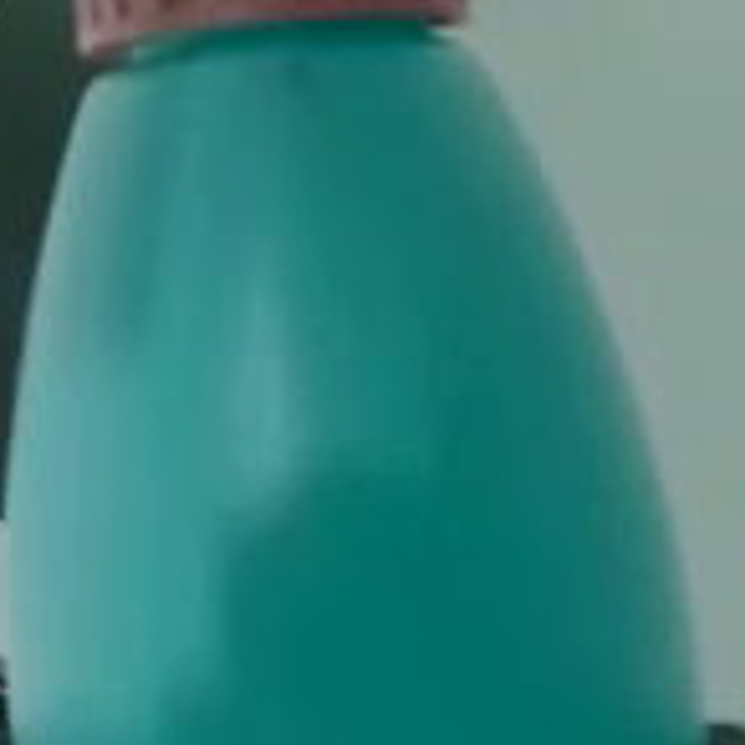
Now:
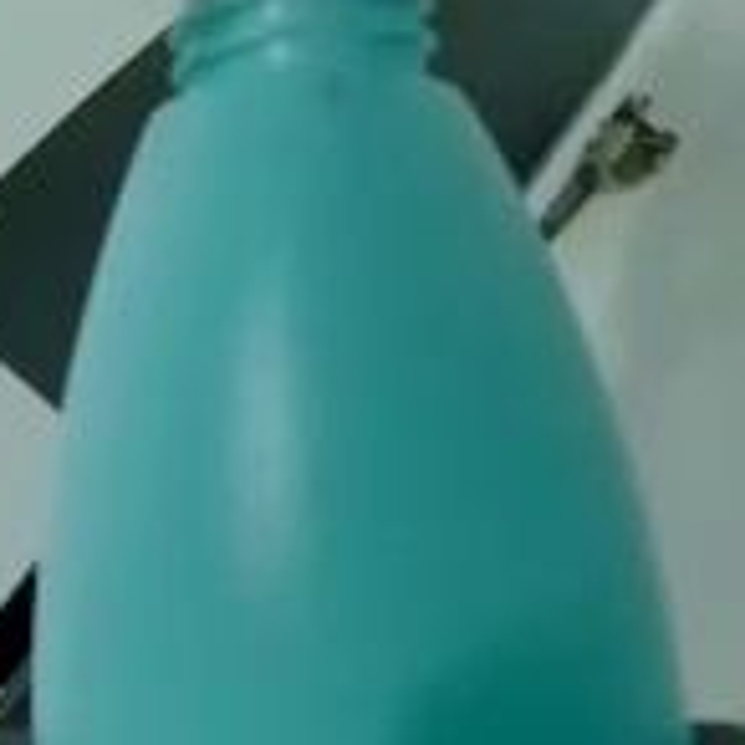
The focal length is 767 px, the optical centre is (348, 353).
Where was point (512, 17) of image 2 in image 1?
out of view
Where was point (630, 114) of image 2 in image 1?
hidden
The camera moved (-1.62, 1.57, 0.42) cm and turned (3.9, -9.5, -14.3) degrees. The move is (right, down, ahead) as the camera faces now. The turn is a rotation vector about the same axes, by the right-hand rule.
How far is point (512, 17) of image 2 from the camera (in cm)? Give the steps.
In image 1: out of view, so can't triangulate
Depth ≈ 54.1 cm
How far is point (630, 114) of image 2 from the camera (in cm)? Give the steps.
In image 1: hidden, so can't triangulate
Depth ≈ 48.5 cm
